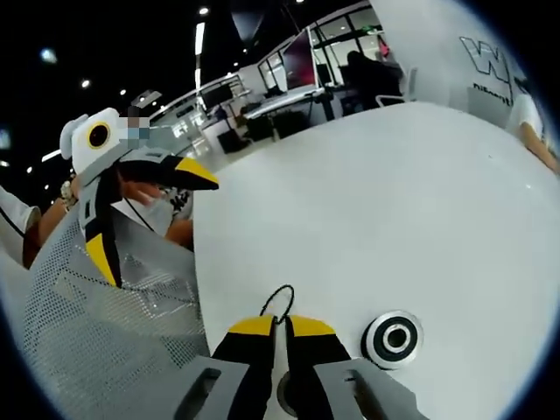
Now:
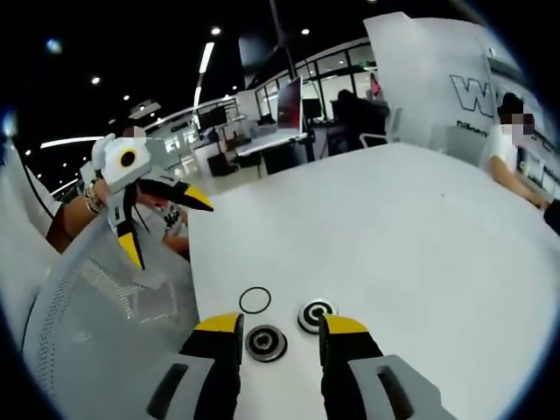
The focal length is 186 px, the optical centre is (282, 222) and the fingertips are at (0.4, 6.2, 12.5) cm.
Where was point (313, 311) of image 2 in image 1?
[391, 333]
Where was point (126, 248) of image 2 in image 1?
[93, 256]
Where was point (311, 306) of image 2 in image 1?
[387, 325]
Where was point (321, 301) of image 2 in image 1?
[400, 316]
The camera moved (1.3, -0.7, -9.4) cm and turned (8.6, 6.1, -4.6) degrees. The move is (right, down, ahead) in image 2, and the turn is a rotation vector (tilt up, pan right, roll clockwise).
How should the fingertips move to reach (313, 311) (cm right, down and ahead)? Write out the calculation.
Same point in image 1: (391, 333)
Lens distortion: too large to triangulate
Depth ~ 17.8 cm
Right of the camera ~ 3.3 cm
Down from the camera ~ 9.5 cm
From the fingertips = (right, down, depth) - fingertips = (3.3, 9.5, 17.8) - (0.4, 6.2, 12.5) = (2.9, 3.3, 5.3) cm
Between the fingers? no
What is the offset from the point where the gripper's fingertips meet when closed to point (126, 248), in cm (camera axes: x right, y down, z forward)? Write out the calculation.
Same point in image 1: (93, 256)
Lens distortion: too large to triangulate
Depth ~ 16.0 cm
Right of the camera ~ -18.4 cm
Down from the camera ~ 3.1 cm
From the fingertips = (right, down, depth) - fingertips = (-18.4, 3.1, 16.0) - (0.4, 6.2, 12.5) = (-18.8, -3.1, 3.5) cm
Between the fingers? no
